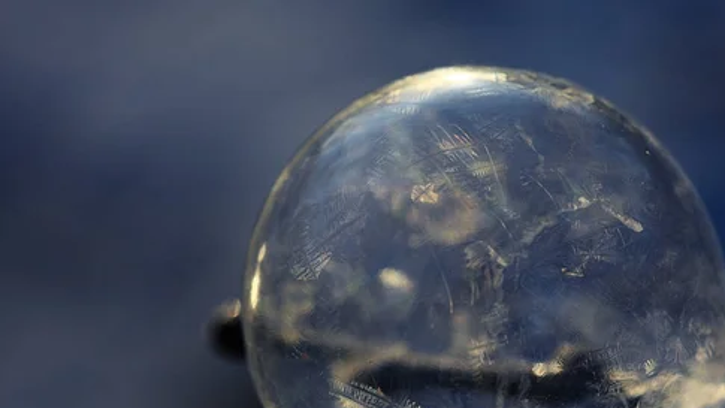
> Are the camera and the translucent sphere separated by more than 30 centimeters? Return a boolean.
false
> How far does the camera sit from pixel [422, 345]? In cm, please. Round it. Answer in a sentence.
It's about 14 centimeters away.
> Please tell me the depth of pixel [558, 223] as seen from the camera. In cm, please. Round it. Answer in a sentence.
Pixel [558, 223] sits about 14 centimeters away.
